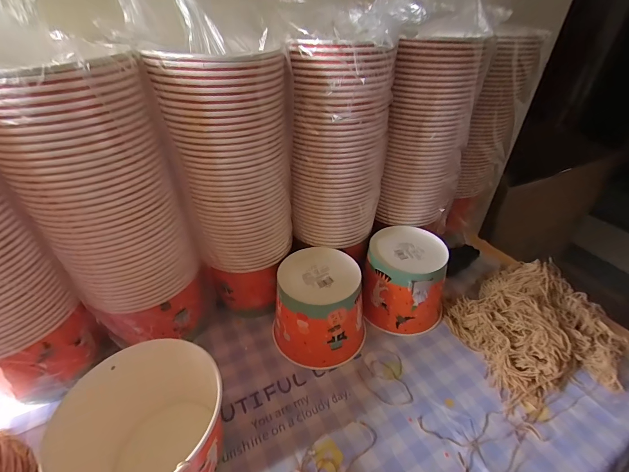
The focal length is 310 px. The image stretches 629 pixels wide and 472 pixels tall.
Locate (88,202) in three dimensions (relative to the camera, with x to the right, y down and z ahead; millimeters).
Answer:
(-236, -34, 323)

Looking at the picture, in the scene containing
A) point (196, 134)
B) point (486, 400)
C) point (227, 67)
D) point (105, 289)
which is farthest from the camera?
point (486, 400)

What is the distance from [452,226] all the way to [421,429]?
43.9 cm

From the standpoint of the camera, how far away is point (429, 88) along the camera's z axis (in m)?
0.45

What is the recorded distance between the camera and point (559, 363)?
1.526 feet

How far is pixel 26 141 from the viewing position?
0.28 meters

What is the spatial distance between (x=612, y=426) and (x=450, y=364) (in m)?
0.22

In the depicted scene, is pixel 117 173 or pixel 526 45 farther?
pixel 526 45

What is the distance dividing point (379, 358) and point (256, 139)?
0.40 meters

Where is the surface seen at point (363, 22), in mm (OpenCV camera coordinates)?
(55, -238, 346)

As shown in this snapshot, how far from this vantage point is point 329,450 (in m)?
0.41

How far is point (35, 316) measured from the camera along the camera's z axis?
15.07 inches

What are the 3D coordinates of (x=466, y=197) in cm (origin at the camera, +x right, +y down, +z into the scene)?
(33.9, -8.5, 69.2)

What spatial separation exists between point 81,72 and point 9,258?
8.91 inches

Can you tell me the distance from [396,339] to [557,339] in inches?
9.61

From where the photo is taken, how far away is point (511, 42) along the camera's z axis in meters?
0.49

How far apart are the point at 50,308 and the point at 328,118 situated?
1.426 feet

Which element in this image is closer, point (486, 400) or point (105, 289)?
point (105, 289)

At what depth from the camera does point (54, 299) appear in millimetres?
400

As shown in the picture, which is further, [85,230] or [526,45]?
[526,45]

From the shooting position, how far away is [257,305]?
0.56 metres

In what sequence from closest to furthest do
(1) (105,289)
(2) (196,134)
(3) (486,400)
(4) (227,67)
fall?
(4) (227,67)
(2) (196,134)
(1) (105,289)
(3) (486,400)

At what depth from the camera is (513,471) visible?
39.2 centimetres
